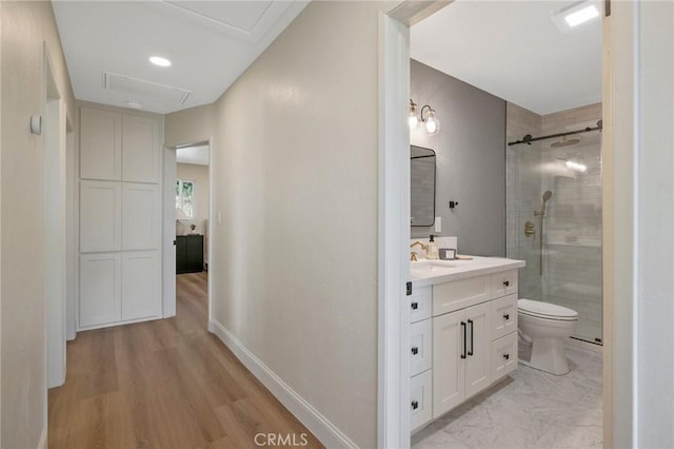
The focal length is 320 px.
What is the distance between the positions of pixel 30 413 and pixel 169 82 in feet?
8.30

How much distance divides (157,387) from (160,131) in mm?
2795

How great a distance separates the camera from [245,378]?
7.77ft

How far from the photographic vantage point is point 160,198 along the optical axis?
148 inches

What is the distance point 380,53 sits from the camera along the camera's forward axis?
4.35ft

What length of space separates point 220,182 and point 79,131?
5.29 feet

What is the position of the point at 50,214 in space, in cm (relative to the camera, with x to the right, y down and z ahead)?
(-200, -7, 223)

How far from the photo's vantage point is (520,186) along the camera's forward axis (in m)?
3.39

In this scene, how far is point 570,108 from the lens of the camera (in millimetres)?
3393

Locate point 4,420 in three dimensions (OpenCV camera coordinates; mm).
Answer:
(-1057, 621, 1018)

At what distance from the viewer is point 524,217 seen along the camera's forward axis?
343 cm

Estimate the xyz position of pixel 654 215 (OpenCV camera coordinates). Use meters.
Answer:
(0.68, -0.02, 0.68)

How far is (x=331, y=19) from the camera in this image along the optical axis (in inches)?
64.4

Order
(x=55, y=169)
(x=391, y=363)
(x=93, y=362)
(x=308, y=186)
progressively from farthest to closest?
(x=93, y=362) → (x=55, y=169) → (x=308, y=186) → (x=391, y=363)

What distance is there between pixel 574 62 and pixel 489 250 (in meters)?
1.65

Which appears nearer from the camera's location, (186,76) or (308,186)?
(308,186)

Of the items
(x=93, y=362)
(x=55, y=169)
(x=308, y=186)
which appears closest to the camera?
(x=308, y=186)

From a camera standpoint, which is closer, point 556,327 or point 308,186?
point 308,186

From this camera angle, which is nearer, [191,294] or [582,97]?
[582,97]

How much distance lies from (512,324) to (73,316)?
3.96m

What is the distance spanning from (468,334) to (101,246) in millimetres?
3662

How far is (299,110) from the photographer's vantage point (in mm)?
1910

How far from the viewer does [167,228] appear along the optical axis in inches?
149
